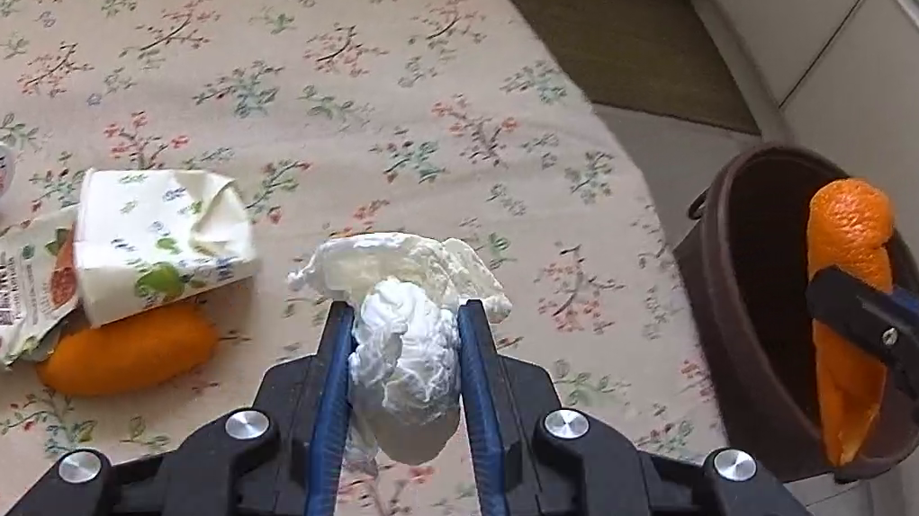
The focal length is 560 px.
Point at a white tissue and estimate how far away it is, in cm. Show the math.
Location: (405, 286)
Endpoints: (379, 232), (448, 437)
Span in pixels = √((448 − 379)² + (437 − 232)²) = 216 px
Real span ≈ 4.9 cm
Depth = focal length × real span / span in pixels = 560 × 4.9 / 216 = 12.7 cm
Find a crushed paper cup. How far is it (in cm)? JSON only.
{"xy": [159, 236], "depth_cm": 23.2}
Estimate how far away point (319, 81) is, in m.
0.34
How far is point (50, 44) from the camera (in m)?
0.33
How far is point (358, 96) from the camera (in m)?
0.34
